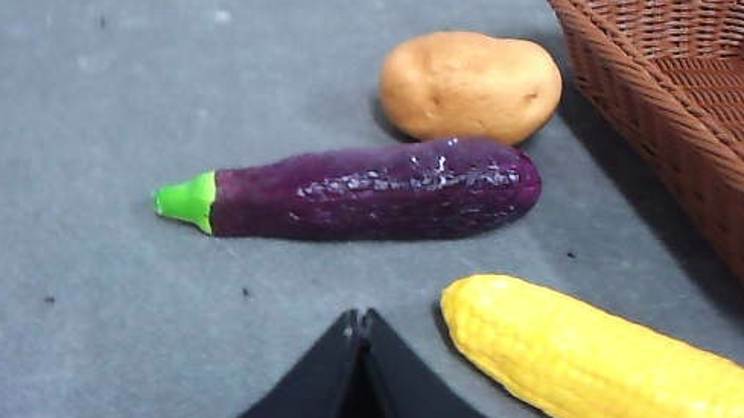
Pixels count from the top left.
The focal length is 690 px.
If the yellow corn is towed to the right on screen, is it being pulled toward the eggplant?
No

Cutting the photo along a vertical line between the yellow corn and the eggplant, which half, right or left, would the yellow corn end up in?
Right

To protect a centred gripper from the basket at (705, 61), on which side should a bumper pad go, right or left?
Right

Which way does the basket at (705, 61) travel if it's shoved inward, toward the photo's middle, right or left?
Left

